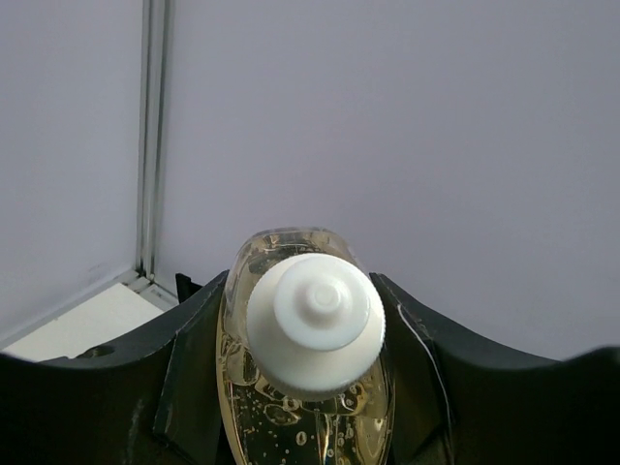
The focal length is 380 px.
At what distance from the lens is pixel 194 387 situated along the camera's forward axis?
92 mm

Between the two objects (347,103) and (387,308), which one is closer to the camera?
(387,308)

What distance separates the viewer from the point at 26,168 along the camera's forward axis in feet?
1.53

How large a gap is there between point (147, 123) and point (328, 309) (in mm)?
615

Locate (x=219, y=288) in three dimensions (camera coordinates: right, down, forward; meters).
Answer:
(-0.030, 0.017, 0.124)

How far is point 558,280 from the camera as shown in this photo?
439 millimetres

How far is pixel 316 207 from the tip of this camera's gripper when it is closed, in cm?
40.2

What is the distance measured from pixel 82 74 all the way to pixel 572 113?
572mm

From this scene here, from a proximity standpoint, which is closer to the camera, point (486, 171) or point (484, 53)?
point (484, 53)

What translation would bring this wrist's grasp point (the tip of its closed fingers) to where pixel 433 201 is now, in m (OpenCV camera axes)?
(0.154, -0.063, 0.319)

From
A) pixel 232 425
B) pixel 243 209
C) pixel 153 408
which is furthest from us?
pixel 243 209

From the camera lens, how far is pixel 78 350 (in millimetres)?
555

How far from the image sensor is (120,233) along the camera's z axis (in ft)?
2.20

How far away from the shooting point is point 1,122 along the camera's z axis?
0.42 metres

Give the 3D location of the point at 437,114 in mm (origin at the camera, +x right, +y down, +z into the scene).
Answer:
(144, -138, 429)

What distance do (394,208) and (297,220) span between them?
0.15 m

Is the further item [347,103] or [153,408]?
[347,103]

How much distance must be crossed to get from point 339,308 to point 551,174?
16.50 inches

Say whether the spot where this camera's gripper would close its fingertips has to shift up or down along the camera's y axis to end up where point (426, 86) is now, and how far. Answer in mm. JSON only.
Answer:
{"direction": "up", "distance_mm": 187}

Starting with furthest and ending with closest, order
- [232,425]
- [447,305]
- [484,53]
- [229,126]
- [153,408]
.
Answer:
[229,126]
[447,305]
[484,53]
[232,425]
[153,408]

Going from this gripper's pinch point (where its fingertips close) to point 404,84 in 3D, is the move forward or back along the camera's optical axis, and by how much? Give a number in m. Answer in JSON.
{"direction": "forward", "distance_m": 0.283}

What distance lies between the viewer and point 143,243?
720 mm

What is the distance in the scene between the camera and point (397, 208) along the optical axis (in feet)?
1.62

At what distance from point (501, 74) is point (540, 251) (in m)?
0.20

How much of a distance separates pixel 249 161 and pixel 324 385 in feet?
1.71

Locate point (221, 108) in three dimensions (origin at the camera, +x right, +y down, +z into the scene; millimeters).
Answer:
(-132, -186, 552)

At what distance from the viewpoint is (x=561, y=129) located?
38.2cm
